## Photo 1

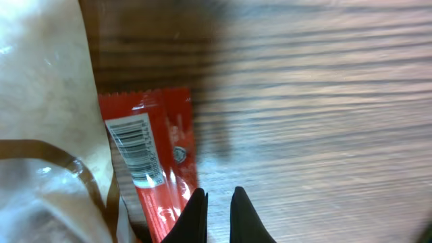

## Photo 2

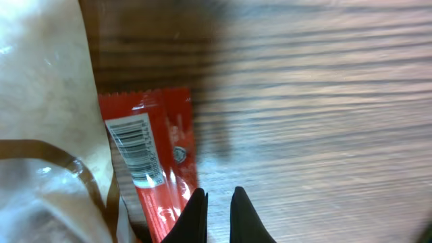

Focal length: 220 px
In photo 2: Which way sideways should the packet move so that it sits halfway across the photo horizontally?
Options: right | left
right
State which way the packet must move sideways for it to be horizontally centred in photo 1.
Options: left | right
right
